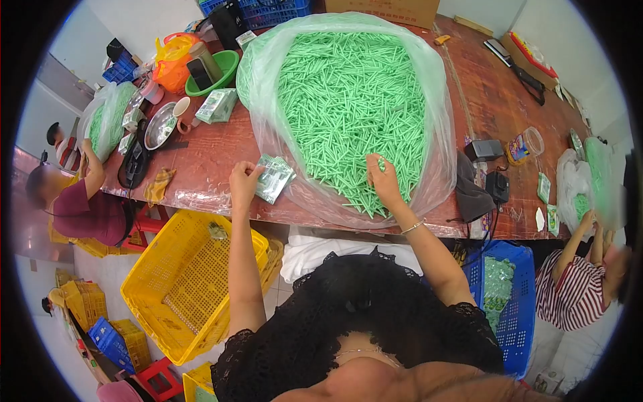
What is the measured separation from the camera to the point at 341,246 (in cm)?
59.0

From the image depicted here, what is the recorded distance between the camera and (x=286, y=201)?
513 mm

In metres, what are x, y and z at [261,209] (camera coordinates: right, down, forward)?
(-0.168, 0.021, 0.516)

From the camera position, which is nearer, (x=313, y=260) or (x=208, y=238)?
(x=313, y=260)

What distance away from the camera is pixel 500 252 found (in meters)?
0.64

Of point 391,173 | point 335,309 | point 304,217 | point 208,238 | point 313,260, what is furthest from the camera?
point 208,238

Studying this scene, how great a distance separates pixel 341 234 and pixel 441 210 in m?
0.31

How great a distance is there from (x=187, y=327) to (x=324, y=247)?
801 mm

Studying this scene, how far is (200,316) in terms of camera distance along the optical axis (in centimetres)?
71.7

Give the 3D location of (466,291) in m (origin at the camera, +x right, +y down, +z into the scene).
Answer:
(0.268, 0.171, 0.297)

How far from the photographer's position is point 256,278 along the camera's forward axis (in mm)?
414

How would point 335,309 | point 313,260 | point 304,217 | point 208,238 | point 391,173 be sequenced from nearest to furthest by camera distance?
1. point 335,309
2. point 391,173
3. point 304,217
4. point 313,260
5. point 208,238

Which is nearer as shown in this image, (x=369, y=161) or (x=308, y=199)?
(x=369, y=161)

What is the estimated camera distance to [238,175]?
446 millimetres

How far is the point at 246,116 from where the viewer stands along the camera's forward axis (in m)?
0.58

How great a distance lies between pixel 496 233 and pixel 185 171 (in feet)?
3.31

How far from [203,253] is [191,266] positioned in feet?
0.33

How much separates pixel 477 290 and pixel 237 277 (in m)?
0.73

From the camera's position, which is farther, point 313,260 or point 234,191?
point 313,260

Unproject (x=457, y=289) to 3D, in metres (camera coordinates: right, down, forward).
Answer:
(0.246, 0.164, 0.300)

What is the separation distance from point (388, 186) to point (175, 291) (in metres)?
1.06

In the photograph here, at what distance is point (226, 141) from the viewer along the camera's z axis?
22.52 inches

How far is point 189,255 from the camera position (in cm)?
82.6
